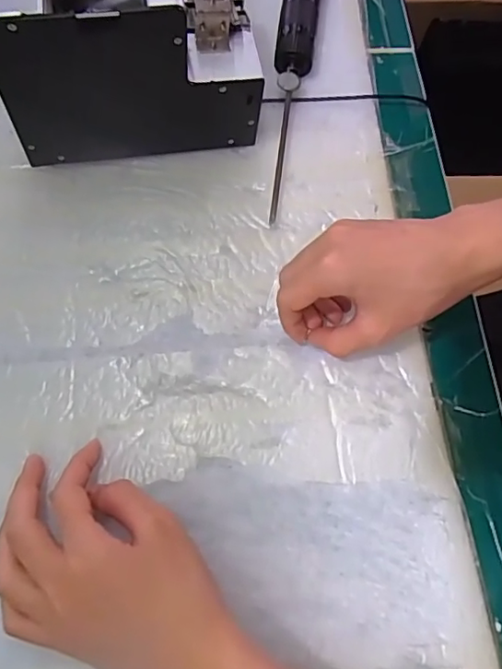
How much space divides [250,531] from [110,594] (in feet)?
0.311

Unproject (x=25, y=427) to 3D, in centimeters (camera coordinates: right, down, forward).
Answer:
(-14.5, 5.7, 35.9)

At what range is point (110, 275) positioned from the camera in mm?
396

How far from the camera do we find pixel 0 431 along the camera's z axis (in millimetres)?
358

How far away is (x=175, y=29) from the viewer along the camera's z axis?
31.2 centimetres

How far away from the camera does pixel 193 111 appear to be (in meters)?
0.390

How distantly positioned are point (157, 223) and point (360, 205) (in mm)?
159

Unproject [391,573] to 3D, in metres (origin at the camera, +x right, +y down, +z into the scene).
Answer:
(0.080, 0.135, 0.345)

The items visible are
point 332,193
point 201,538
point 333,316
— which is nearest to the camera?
point 201,538

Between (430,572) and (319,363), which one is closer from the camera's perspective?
(430,572)

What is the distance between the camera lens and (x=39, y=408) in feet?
1.189

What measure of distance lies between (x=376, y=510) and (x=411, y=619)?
56mm

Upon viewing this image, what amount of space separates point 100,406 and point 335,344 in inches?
6.20

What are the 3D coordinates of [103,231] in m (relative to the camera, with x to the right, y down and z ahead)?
(-0.112, -0.079, 0.407)

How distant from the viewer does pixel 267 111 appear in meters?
0.454

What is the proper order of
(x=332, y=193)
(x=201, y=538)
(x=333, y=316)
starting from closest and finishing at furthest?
1. (x=201, y=538)
2. (x=333, y=316)
3. (x=332, y=193)

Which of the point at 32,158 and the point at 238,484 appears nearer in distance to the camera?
the point at 238,484

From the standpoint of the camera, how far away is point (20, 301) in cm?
38.4

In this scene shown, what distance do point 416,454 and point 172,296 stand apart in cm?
19.1

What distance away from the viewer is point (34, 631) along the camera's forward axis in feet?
1.004

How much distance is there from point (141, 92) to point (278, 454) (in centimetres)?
26.1

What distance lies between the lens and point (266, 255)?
40.6 centimetres
